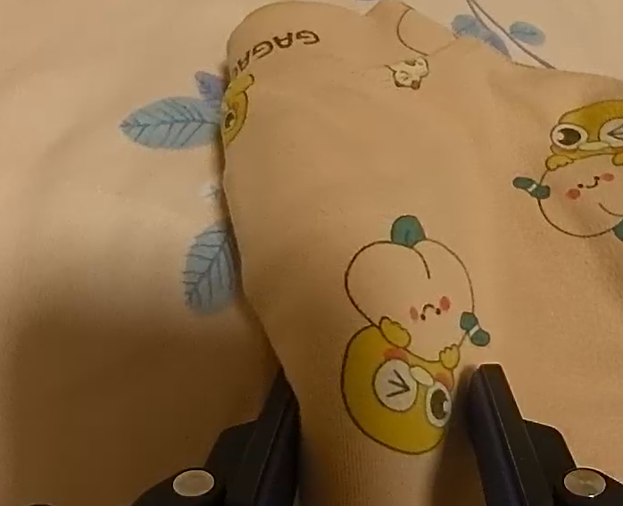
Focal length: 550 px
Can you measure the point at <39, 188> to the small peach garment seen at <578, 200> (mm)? 147
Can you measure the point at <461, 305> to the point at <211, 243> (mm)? 66
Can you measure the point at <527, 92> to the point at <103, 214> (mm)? 128
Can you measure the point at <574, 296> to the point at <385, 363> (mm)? 59
